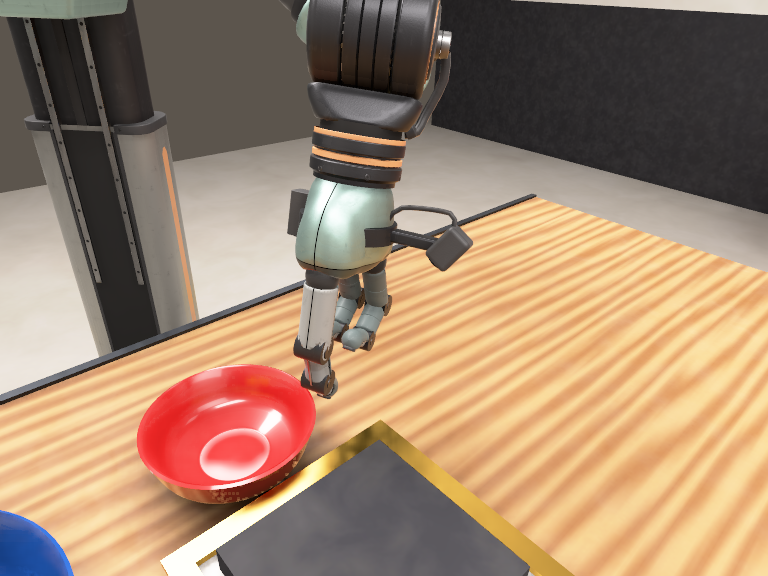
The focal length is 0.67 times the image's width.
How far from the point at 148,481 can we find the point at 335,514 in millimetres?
165

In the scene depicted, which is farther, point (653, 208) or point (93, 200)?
point (653, 208)

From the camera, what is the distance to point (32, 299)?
217.2 cm

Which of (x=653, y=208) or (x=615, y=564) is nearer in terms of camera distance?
(x=615, y=564)

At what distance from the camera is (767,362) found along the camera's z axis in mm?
557

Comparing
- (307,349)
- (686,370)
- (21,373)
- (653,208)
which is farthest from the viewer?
(653,208)

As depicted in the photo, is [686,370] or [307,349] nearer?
[307,349]

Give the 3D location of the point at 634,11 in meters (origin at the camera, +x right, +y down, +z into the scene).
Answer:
(1.676, -1.849, 3.506)

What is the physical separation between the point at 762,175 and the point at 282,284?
10.003 ft

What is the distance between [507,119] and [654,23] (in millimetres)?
1297

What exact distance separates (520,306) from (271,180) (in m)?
3.15

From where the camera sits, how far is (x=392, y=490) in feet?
1.14

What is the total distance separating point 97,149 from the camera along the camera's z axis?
2.879ft

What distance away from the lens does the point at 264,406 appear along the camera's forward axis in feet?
1.48

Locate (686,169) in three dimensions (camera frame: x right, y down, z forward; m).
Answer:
(2.068, -0.810, 3.584)

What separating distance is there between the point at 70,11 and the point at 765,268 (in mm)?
3085

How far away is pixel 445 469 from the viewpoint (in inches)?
16.51

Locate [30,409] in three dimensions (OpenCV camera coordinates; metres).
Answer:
(-0.311, 0.107, 0.460)

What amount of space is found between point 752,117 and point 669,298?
3.35 meters

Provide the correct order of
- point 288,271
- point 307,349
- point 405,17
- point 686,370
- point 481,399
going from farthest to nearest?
point 288,271, point 686,370, point 481,399, point 307,349, point 405,17

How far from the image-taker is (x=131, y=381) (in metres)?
0.50

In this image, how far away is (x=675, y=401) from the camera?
499 mm

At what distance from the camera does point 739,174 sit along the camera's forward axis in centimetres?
336.6
